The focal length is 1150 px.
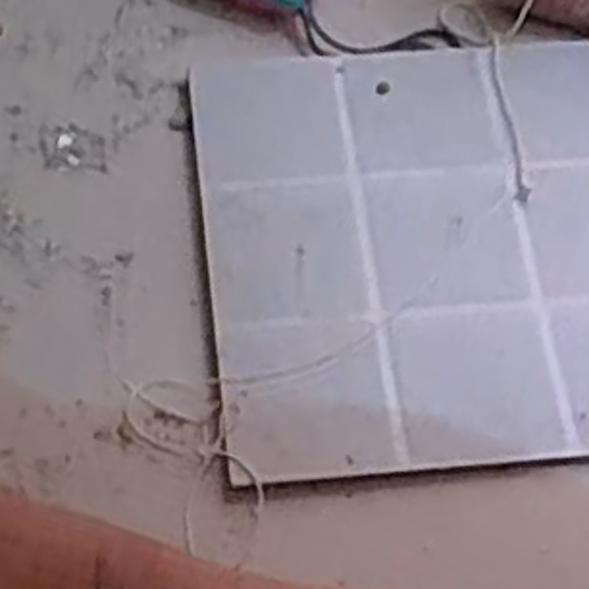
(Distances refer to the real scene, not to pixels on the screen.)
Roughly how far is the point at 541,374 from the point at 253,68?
0.791ft

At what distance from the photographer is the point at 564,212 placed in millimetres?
621

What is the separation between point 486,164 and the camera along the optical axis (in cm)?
63.3

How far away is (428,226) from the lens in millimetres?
614

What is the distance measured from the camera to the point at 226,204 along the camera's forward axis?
1.981 ft

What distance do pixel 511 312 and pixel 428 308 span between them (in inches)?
1.67

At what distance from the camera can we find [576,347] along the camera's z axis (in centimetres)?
58.3

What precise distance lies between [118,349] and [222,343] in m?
0.05

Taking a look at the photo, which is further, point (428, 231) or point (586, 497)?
point (428, 231)

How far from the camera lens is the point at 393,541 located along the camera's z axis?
1.760ft

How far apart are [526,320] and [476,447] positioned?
77 mm

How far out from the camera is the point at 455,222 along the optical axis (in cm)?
61.6

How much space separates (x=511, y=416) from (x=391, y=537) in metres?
0.08

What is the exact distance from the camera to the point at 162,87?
2.159 feet

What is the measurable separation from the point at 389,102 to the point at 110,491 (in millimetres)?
268

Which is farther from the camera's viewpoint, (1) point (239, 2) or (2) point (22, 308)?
(1) point (239, 2)

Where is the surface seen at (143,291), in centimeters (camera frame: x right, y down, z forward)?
(-7.8, -0.1, 59.3)

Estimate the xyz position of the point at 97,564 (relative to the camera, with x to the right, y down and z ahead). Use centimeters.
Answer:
(-5.3, 7.3, 30.2)

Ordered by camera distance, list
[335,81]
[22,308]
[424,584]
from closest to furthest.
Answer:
1. [424,584]
2. [22,308]
3. [335,81]

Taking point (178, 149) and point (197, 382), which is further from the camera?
point (178, 149)

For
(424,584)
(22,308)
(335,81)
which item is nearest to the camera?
(424,584)

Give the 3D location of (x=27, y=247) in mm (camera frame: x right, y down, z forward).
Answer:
(-140, -25, 602)

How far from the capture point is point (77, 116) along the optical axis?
2.114 ft
